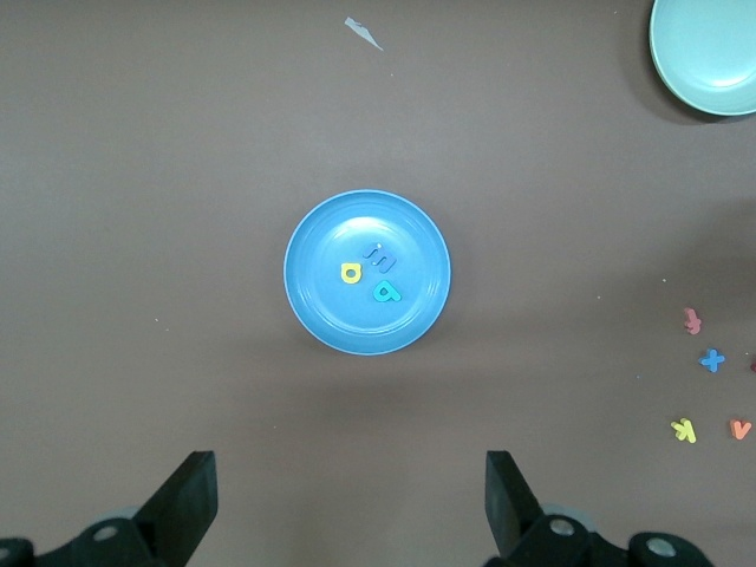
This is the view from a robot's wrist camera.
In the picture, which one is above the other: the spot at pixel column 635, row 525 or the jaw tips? The jaw tips
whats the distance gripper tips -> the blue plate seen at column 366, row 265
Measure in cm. Approx. 40.2 cm
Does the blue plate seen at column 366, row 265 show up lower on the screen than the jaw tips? No
